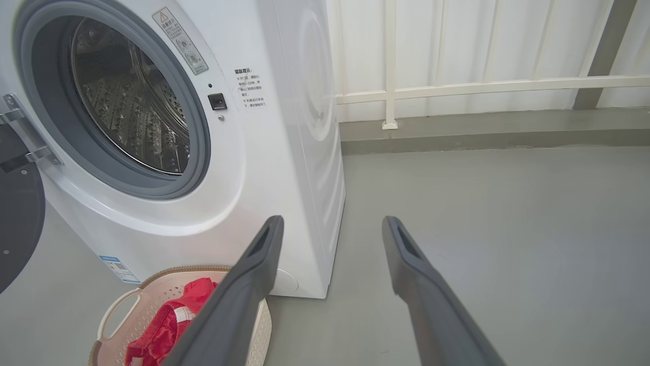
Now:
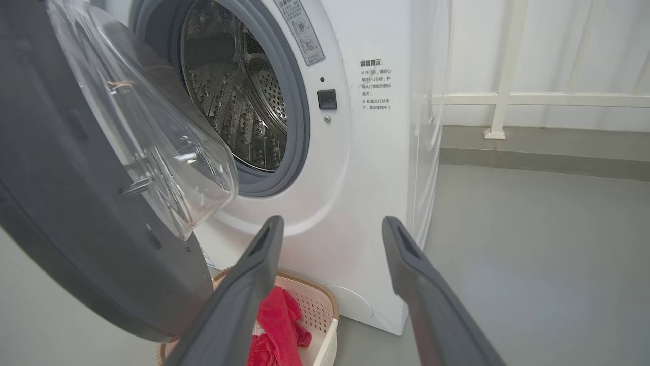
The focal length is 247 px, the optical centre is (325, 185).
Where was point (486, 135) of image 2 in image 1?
[383, 127]
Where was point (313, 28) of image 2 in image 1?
[194, 44]
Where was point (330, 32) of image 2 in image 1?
[208, 47]
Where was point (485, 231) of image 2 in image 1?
[387, 204]
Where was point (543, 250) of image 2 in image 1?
[429, 211]
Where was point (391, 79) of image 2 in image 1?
[261, 82]
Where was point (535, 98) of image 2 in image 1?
[414, 93]
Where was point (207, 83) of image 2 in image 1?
[105, 97]
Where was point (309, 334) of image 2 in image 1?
hidden
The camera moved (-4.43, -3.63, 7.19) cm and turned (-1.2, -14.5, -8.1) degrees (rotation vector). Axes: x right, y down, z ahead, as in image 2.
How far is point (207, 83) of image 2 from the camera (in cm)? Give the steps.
In image 1: (105, 97)
Lens distortion: too large to triangulate
Estimated depth ≈ 53.7 cm
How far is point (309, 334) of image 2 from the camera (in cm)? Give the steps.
In image 1: hidden, so can't triangulate
Estimated depth ≈ 46.6 cm
